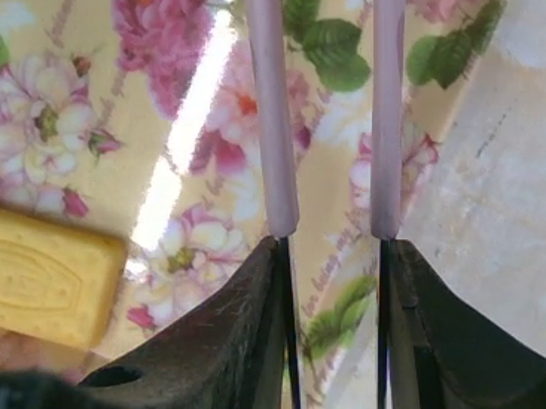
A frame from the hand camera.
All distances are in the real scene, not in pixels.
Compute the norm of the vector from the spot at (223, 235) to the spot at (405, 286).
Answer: About 0.100 m
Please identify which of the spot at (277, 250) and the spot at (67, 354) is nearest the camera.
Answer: The spot at (277, 250)
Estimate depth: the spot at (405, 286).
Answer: About 0.109 m
